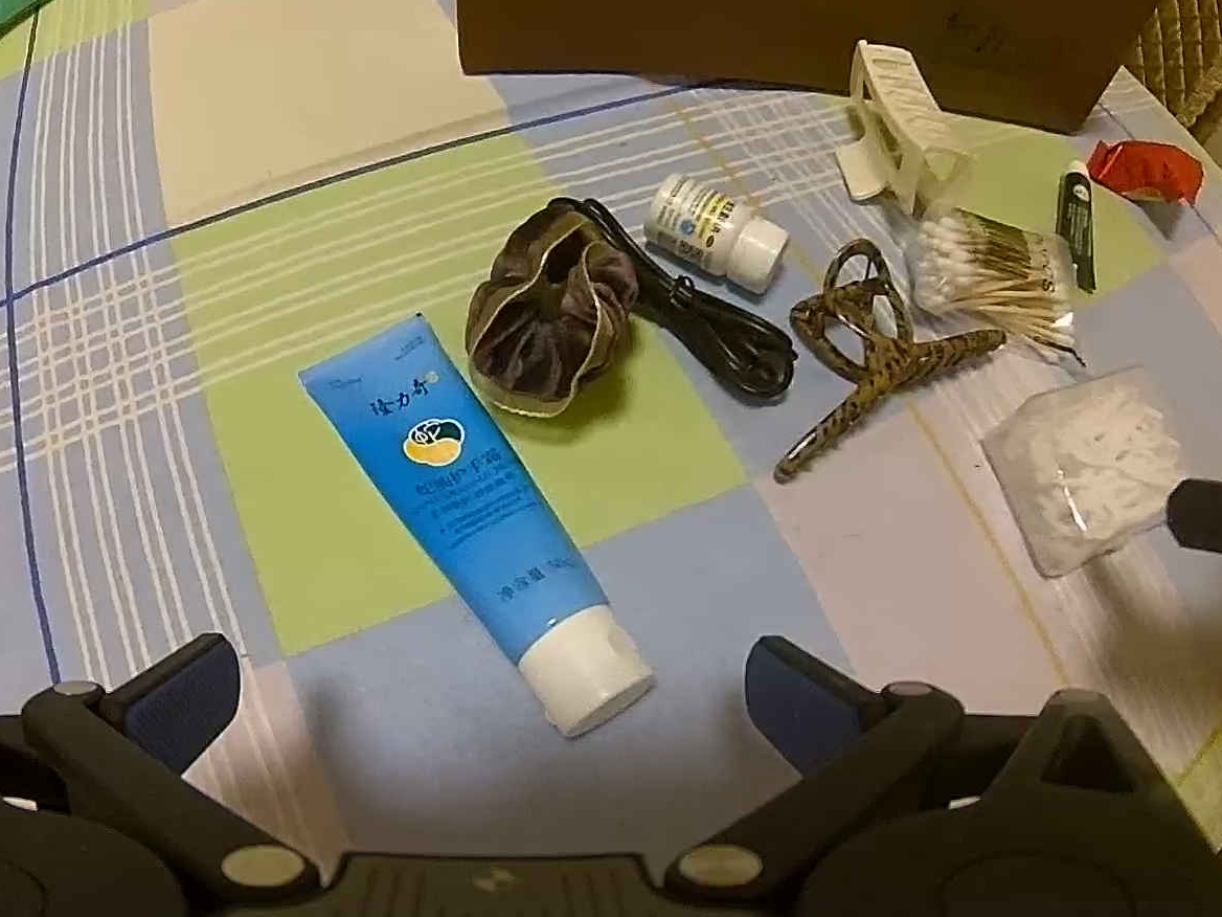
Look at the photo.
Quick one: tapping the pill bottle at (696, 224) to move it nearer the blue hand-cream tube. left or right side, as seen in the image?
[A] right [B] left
A
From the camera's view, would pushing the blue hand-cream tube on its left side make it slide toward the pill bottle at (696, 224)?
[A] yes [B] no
A
